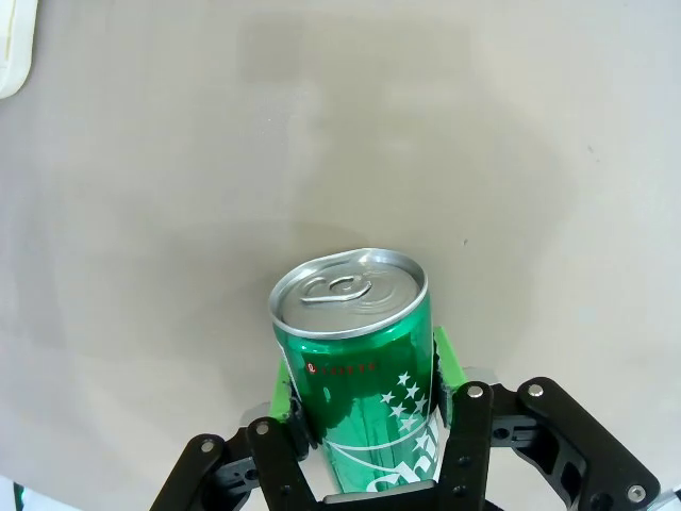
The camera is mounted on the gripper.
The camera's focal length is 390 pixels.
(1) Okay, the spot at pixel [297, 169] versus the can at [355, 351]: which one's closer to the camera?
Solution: the can at [355, 351]
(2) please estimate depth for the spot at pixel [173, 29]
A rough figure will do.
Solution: 107 mm
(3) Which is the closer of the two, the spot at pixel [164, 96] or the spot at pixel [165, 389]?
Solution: the spot at pixel [164, 96]
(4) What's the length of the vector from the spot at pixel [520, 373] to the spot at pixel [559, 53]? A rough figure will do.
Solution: 150 mm
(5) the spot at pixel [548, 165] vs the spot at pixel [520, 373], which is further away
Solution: the spot at pixel [520, 373]
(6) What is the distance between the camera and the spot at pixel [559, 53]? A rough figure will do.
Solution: 113 mm
